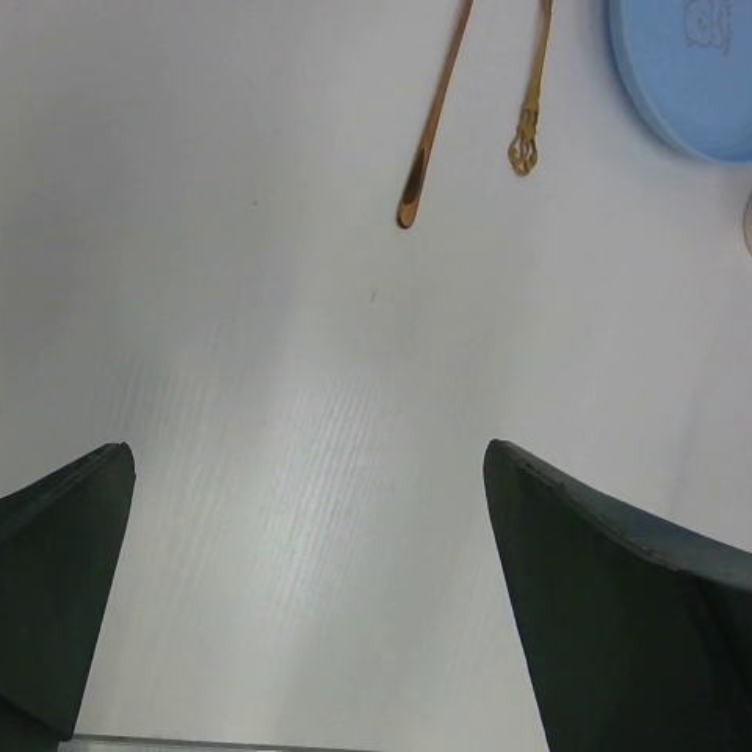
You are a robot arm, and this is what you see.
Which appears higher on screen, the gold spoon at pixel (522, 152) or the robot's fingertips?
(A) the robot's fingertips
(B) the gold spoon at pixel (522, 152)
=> (B) the gold spoon at pixel (522, 152)
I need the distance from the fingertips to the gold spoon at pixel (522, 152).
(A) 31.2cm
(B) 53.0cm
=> (A) 31.2cm
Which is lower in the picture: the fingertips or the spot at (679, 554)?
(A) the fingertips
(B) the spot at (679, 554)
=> (B) the spot at (679, 554)
